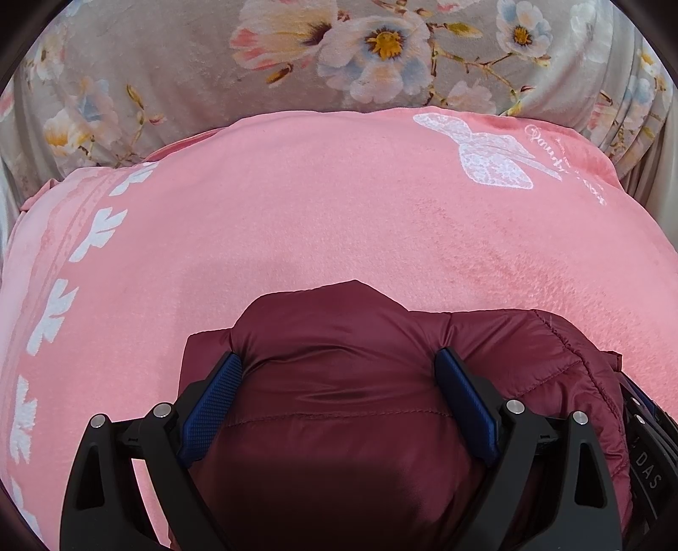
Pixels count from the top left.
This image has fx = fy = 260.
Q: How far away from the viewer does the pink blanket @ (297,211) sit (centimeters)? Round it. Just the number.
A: 24
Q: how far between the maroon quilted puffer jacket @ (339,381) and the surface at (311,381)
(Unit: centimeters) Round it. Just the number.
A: 1
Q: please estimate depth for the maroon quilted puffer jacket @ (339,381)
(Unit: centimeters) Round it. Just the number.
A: 10
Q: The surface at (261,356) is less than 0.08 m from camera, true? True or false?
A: false
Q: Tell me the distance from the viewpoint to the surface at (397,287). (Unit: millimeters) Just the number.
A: 174
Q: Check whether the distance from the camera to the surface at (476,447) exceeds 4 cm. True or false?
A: true
